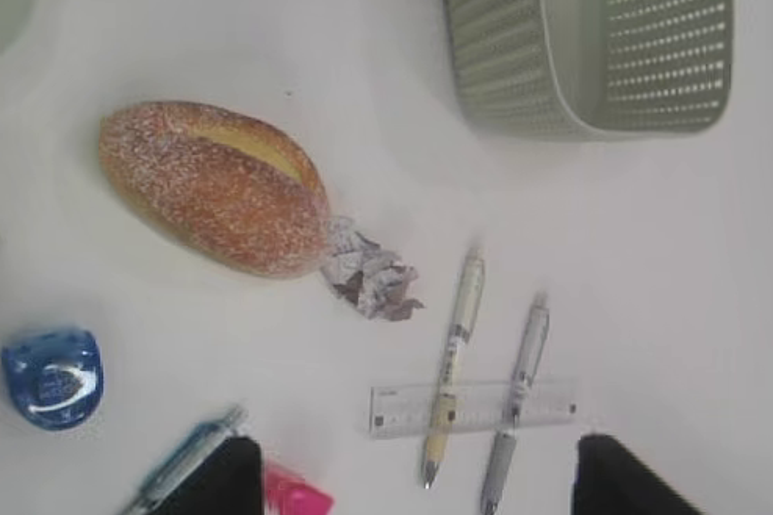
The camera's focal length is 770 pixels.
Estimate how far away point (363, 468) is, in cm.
42.8
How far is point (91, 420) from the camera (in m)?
0.349
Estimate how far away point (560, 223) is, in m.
0.506
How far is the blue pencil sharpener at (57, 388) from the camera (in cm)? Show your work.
Actual span ~ 4.1 cm
Opposite edges: (45, 332), (66, 428)
Span in the image = sqrt((66 - 45)**2 + (428 - 332)**2) = 98 px
Depth = focal length * actual span / span in the image = 770 * 4.1 / 98 = 32.2 cm
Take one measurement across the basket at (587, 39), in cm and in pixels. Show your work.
Actual span ~ 16.4 cm
Opposite edges: (451, 39), (731, 39)
Span in the image = 731 - 451 = 280 px
